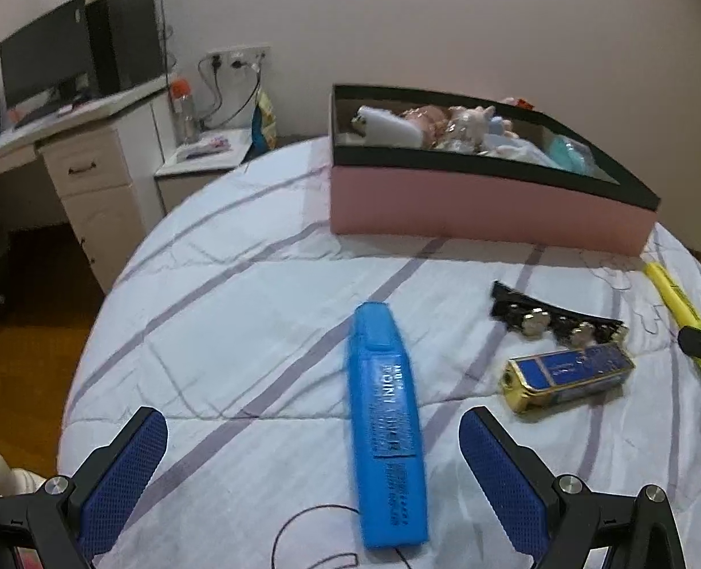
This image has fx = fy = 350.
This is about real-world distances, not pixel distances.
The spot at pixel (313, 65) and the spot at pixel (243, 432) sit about 52.5 inches from each other.
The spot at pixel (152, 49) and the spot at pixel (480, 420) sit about 53.9 inches from each other.
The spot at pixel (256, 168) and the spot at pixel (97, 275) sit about 43.5 inches from each other.
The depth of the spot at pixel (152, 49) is 34.7 inches.
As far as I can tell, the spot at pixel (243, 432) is 4.5 inches from the camera.
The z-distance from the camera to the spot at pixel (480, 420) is 3.8 inches.
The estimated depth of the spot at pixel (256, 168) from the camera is 11.5 inches.
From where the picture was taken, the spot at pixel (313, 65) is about 44.2 inches away.
